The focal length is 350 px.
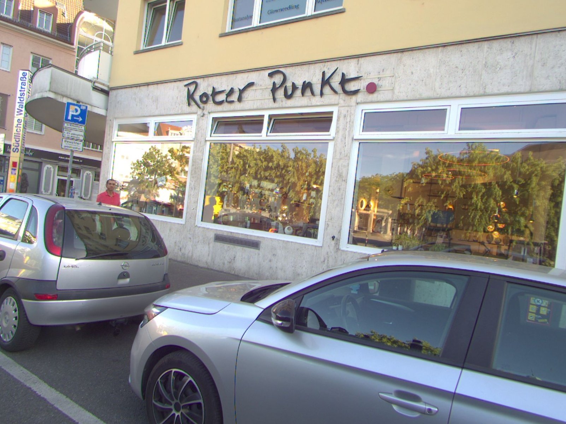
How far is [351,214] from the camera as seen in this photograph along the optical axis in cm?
642

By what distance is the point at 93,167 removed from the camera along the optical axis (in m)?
25.6

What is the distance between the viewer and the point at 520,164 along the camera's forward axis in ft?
38.1

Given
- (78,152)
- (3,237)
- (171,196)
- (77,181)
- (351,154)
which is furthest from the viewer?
(77,181)

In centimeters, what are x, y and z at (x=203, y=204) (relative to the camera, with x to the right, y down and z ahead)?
(-188, -17, 818)

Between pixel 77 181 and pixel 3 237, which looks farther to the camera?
pixel 77 181

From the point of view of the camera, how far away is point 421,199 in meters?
18.7

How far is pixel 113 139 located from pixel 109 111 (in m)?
0.83

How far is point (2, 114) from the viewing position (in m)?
22.3

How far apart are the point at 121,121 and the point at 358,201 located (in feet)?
23.6

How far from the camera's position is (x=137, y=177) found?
1093 centimetres

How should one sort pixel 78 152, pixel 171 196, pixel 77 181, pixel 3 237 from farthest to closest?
pixel 77 181, pixel 171 196, pixel 78 152, pixel 3 237

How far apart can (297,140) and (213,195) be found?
273 centimetres

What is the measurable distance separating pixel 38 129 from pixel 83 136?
20707mm

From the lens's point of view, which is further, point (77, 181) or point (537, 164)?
point (77, 181)

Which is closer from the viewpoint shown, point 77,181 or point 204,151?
point 204,151

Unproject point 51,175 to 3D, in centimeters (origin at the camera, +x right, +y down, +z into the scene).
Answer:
(-1602, -247, 2404)

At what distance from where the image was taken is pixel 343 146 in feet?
21.4

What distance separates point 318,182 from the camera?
23.9 metres

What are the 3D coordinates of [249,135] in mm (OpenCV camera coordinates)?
(-727, -1611, 7683)

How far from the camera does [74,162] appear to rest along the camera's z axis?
81.4ft

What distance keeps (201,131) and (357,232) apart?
4402 millimetres

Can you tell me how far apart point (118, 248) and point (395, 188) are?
372 inches
